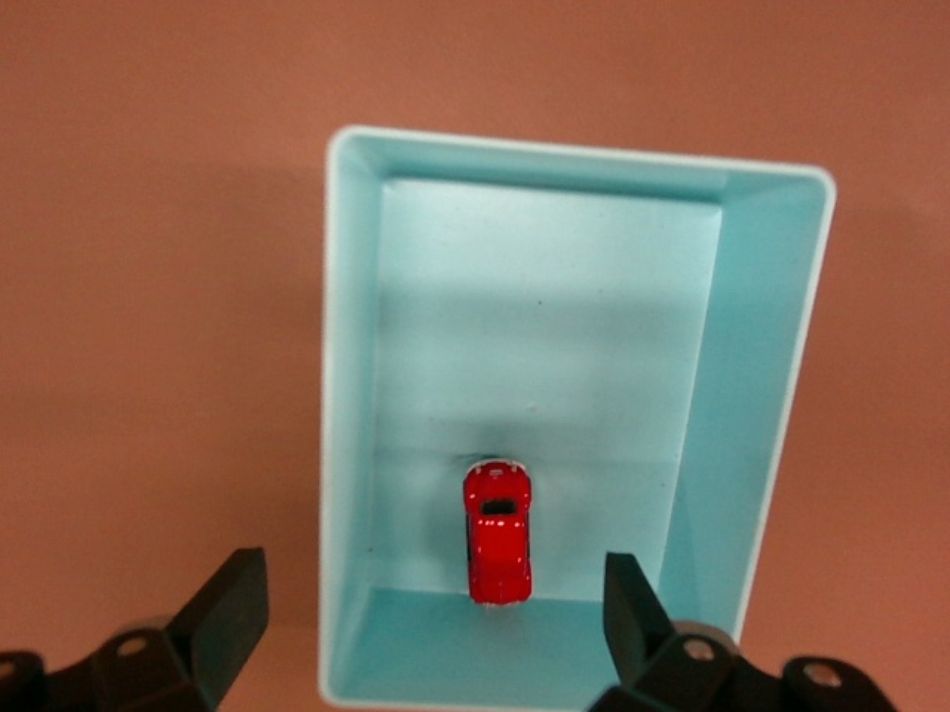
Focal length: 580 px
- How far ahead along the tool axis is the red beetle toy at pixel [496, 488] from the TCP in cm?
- about 21.2 cm
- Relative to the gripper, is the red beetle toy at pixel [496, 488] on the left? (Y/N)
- N
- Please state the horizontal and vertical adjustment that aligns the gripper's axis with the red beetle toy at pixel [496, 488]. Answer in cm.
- 2.5 cm to the right; 5.2 cm down
